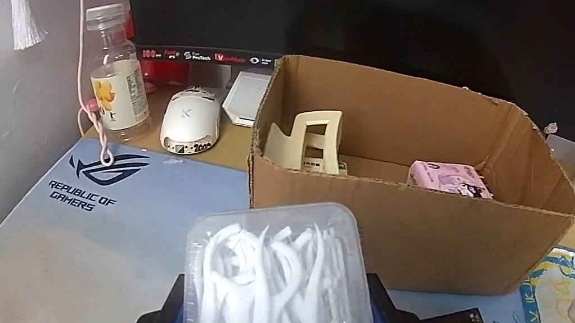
When the pink packet at (434, 176) and the white mouse are slid together sideways, which edge of the white mouse makes contact, left or right? -> right
If the bottle at (118, 87) stays put and the pink packet at (434, 176) is nudged sideways toward it, is the pink packet at (434, 176) nudged left or right? -> left
If this photo were flipped upside down, would the pink packet at (434, 176) appear below the bottle at (118, 87)? -> no
